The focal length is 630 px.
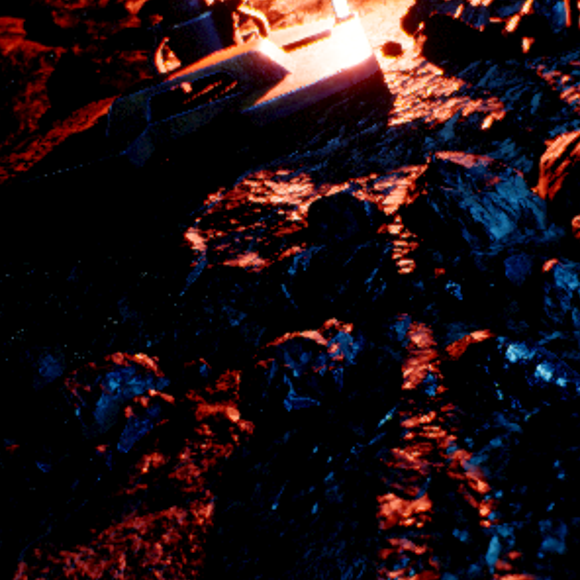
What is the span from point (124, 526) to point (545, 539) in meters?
0.75

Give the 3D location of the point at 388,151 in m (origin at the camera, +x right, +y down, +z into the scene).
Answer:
(0.34, -0.46, 2.09)

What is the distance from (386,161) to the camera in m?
2.05

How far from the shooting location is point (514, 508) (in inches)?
35.6

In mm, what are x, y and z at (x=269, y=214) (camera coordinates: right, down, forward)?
(-57, -233, 1951)

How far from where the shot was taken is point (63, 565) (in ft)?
3.79

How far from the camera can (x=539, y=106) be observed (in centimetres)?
193

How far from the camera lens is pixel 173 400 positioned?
146 cm

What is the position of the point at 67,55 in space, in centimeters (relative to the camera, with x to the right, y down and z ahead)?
(-193, -205, 566)

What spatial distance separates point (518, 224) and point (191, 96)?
2.23m

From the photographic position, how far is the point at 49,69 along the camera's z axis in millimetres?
5725

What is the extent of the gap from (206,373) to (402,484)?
62 centimetres

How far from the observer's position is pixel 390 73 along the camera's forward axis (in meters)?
2.56

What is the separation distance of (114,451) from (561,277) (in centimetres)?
99

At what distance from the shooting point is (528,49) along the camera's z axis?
2199mm

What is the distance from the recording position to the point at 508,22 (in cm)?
263
